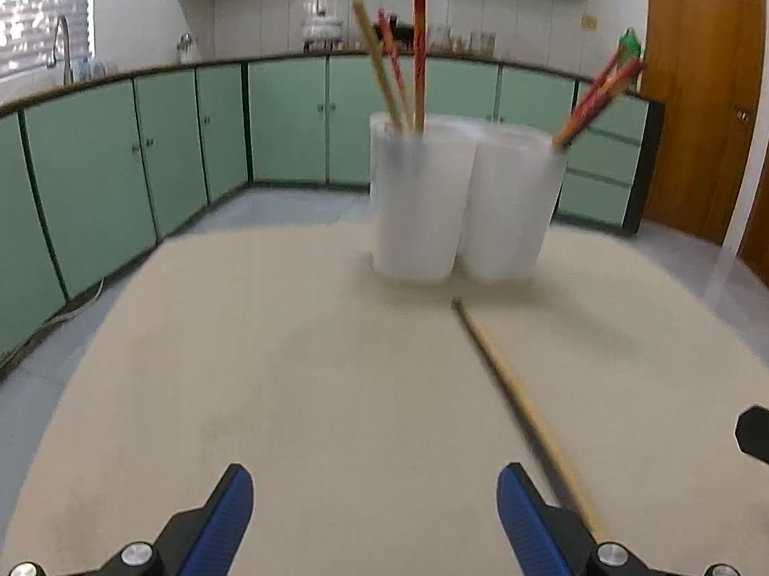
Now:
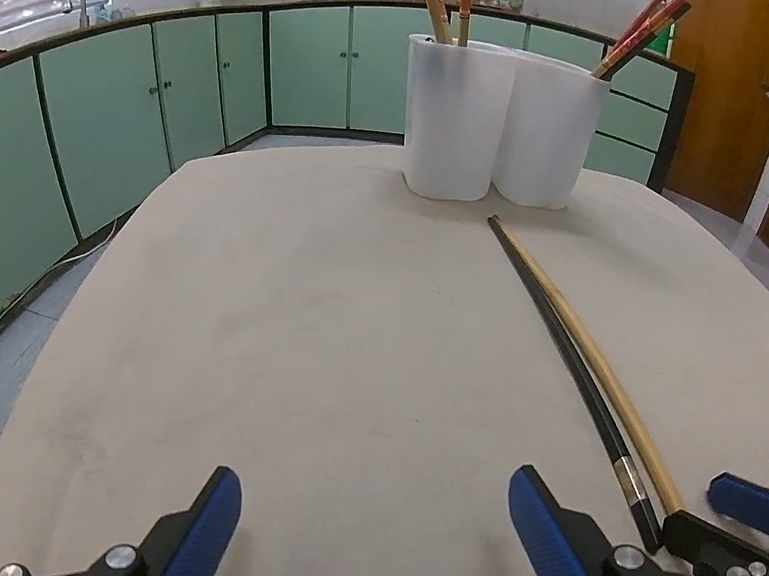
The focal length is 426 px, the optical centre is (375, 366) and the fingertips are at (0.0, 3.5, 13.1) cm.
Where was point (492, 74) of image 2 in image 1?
[450, 162]
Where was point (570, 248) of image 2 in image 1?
[534, 326]
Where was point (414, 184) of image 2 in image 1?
[381, 265]
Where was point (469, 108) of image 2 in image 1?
[429, 195]
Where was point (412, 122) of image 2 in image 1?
[377, 206]
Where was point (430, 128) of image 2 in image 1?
[393, 216]
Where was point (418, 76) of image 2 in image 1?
[379, 167]
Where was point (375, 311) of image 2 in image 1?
[344, 414]
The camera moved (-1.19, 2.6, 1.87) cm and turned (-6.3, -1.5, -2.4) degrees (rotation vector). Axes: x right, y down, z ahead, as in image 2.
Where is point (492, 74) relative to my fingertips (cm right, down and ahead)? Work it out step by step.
Match in image 1: (450, 162)
Lens distortion: too large to triangulate
Depth ≈ 21.9 cm
Right of the camera ≈ 7.5 cm
Down from the camera ≈ -18.8 cm
Offset = (right, down, depth) - fingertips = (7.5, -18.8, 21.9) - (0.0, 3.5, 13.1) = (7.5, -22.3, 8.8) cm
Is that point where the fingertips would close? no
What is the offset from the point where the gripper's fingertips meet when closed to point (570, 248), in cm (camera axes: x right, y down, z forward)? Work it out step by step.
Match in image 1: (534, 326)
Lens distortion: too large to triangulate
Depth ≈ 26.0 cm
Right of the camera ≈ 13.2 cm
Down from the camera ≈ -8.0 cm
Offset = (right, down, depth) - fingertips = (13.2, -8.0, 26.0) - (0.0, 3.5, 13.1) = (13.2, -11.5, 12.9) cm
Is that point where the fingertips would close? no
